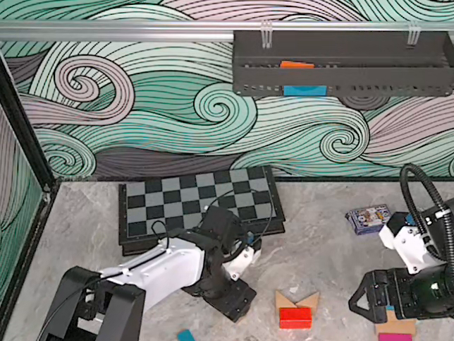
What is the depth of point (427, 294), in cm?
63.1
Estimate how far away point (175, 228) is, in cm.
109.3
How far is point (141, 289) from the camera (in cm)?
56.0
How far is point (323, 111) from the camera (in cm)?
113.9
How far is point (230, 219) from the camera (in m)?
0.85
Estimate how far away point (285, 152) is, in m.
1.22
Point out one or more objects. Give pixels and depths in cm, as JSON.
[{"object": "magenta rectangular block", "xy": [393, 339], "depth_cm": 95.7}, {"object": "red rectangular block", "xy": [290, 318], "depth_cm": 98.3}]
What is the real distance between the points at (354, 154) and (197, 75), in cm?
41.4
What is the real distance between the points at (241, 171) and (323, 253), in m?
0.28
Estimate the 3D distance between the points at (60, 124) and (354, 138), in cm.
67.6
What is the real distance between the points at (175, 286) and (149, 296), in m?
0.08
